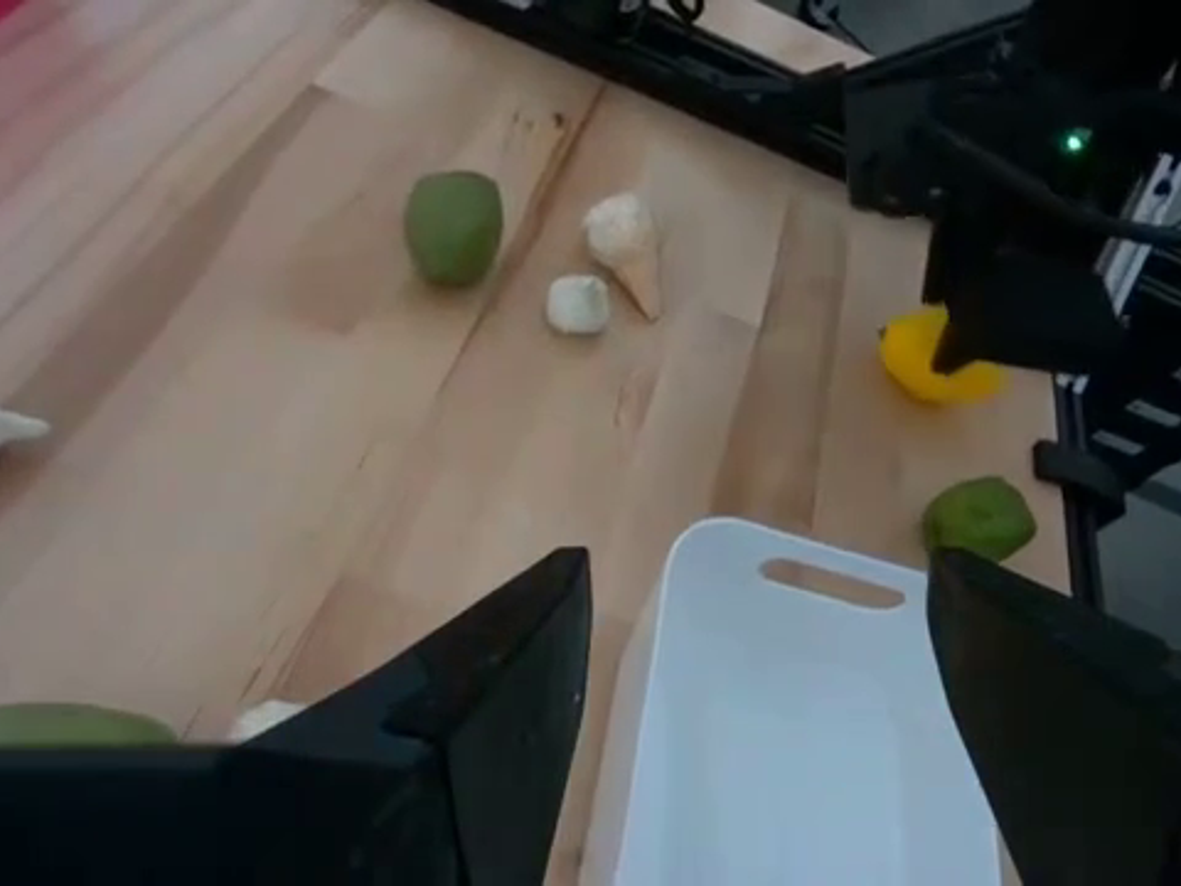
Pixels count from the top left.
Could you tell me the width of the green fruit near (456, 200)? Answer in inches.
1.7 in
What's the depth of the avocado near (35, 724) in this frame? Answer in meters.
0.217 m
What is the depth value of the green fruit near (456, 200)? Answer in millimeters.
367 mm
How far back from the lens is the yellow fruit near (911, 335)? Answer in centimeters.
44.0 cm
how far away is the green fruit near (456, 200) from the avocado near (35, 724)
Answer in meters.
0.253 m
